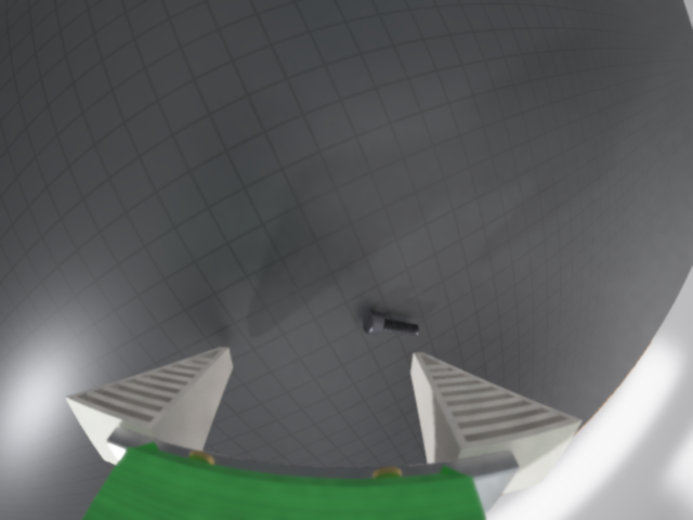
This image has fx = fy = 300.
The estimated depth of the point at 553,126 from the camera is 11.6 centimeters.
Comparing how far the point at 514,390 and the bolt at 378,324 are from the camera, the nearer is the bolt at 378,324.
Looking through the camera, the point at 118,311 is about 8.9 centimeters away.
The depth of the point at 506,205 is 12.1 centimeters.
